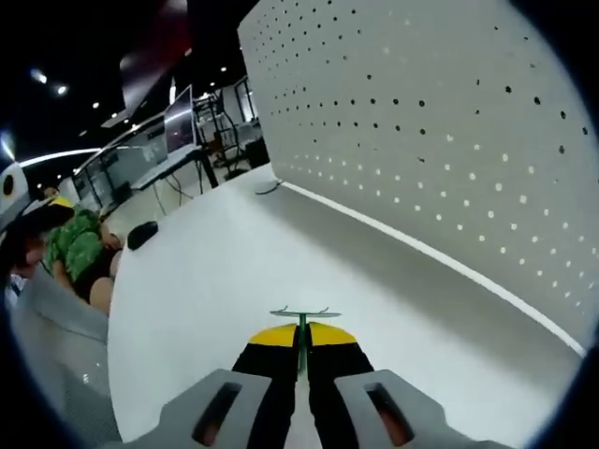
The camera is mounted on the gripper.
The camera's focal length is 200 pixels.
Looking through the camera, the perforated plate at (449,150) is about 12 centimetres away.
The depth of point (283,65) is 21 centimetres.
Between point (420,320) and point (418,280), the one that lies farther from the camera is point (418,280).
